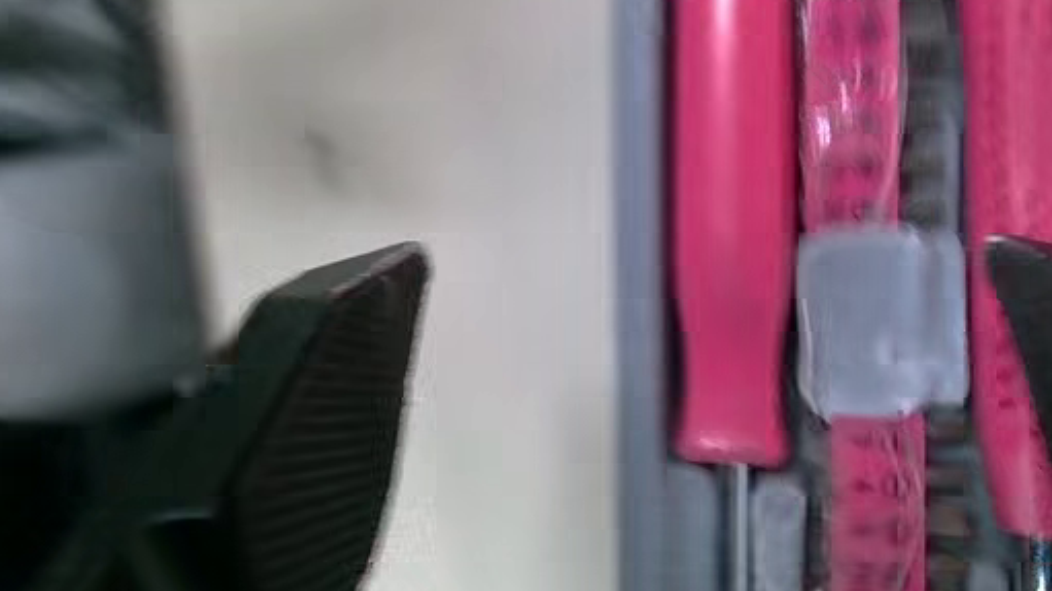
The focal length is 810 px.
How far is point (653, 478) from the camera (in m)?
0.149
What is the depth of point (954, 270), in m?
0.140
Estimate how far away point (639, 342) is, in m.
0.150
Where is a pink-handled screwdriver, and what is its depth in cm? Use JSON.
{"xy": [731, 15], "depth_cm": 14.4}
